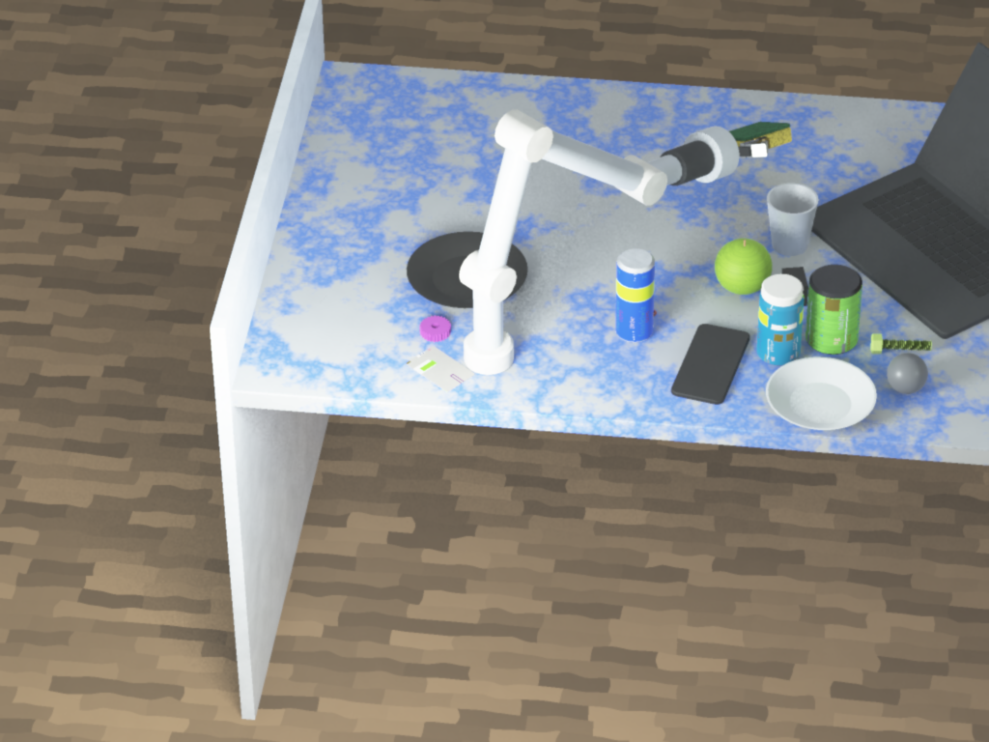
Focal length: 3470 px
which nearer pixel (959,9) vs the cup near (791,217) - The cup near (791,217)
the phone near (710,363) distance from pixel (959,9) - 200 centimetres
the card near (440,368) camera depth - 486 centimetres
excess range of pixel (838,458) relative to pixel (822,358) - 84 centimetres
